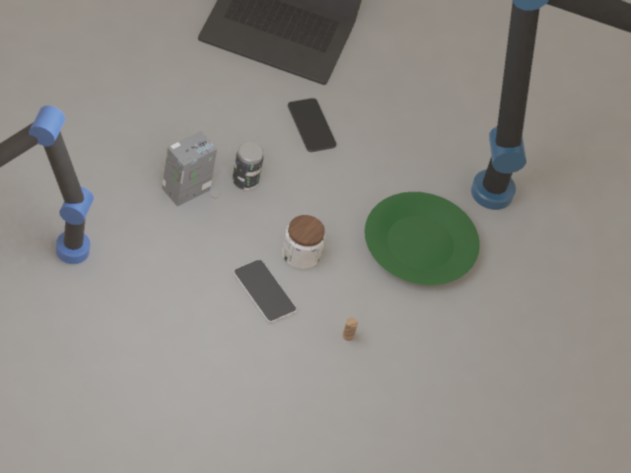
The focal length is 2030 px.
> Report the depth value at the box at x=188, y=168. A rough figure will do.
4.5m
> Is the cylinder at x=350, y=329 less than 10m from the camera? (Y/N)
Y
> Where along the depth axis is the phone at x=264, y=291, counting from the camera? A rough figure will do.
4.5m
> Tell me the distance from the viewpoint to pixel x=267, y=26. A rough figure will do.
4.9m
